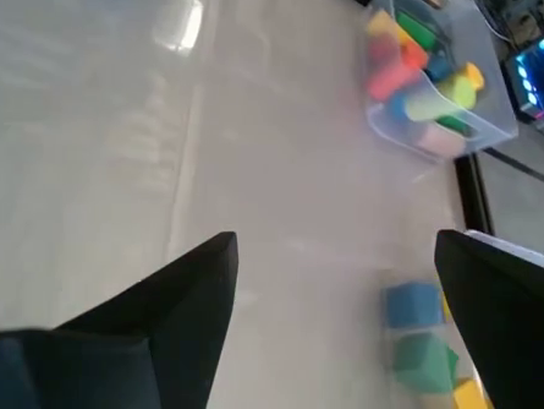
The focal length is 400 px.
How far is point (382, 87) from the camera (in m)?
0.40
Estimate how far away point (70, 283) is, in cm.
20.6
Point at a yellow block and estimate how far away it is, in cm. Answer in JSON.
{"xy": [383, 25], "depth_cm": 41.9}
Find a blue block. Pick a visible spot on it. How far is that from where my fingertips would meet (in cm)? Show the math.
Where the fingertips would meet: pixel (333, 256), depth ~ 10.9 cm
Blue block: pixel (415, 310), depth ~ 29.4 cm
Ahead = object depth - fingertip depth = 29.4 - 10.9 = 18.5 cm
Right of the fingertips ~ 7.9 cm
Down from the fingertips ~ 7.2 cm
Straight-line distance = sqrt(ahead**2 + right**2 + down**2) = sqrt(18.5**2 + 7.9**2 + 7.2**2) = 21.4 cm
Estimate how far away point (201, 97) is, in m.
0.30
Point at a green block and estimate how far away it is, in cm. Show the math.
Position in the image: (426, 359)
Edges: (394, 363), (456, 363)
Apparent size = 456 - 394 = 62 px
Real size ~ 4.4 cm
Depth = focal length * real size / apparent size = 400 * 4.4 / 62 = 28.4 cm
